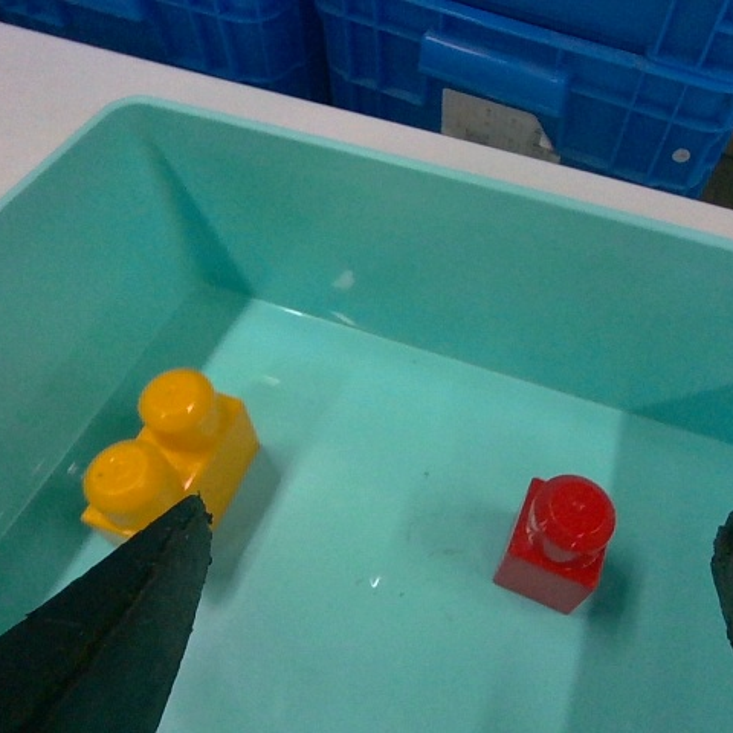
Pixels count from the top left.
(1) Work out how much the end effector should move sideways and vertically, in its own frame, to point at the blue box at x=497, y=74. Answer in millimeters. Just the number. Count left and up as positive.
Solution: (-46, 47)
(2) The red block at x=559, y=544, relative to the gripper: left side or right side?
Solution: right
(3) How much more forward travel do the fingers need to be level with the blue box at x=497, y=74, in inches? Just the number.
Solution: 14.7
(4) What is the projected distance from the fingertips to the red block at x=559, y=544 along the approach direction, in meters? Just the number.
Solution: 0.065
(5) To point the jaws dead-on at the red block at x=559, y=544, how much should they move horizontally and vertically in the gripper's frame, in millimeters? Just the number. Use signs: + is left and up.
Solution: (-39, -69)
